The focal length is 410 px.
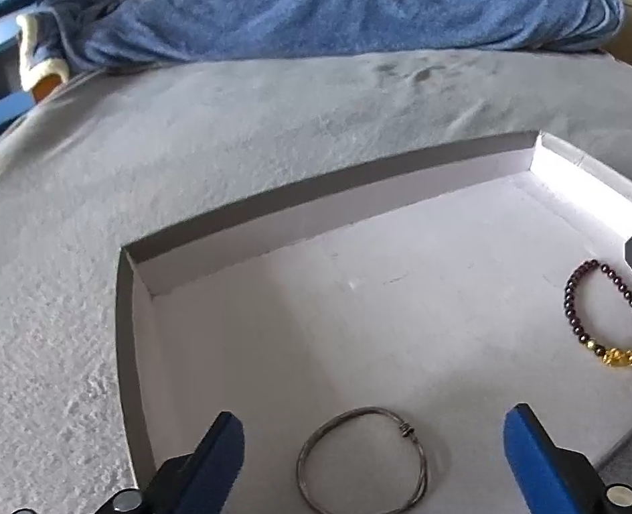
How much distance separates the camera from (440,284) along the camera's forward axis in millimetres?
202

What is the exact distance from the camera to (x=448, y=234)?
23.2cm

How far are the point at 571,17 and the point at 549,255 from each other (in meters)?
0.820

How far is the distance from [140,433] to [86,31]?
90.3 cm

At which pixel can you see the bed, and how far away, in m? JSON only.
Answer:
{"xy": [41, 282], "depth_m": 0.243}

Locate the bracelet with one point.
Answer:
(610, 315)

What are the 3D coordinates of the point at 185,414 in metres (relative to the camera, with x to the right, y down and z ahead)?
(-0.056, 0.063, 0.158)

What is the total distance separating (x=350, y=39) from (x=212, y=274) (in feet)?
2.323

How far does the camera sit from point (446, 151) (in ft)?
0.820

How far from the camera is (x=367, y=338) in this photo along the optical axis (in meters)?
0.180

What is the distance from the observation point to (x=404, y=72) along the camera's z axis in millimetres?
547

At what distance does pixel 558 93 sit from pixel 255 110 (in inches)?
16.35

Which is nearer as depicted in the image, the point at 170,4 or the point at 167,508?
the point at 167,508

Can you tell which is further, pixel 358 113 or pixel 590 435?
pixel 358 113

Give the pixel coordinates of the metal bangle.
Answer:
(363,466)

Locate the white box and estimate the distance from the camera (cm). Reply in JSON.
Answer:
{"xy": [215, 295], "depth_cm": 21.2}

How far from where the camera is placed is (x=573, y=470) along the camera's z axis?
0.220 feet

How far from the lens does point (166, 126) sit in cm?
44.3

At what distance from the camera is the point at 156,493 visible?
0.238ft

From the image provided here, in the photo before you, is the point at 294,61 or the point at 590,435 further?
the point at 294,61

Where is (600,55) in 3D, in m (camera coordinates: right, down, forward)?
(0.679, -0.542, 0.766)
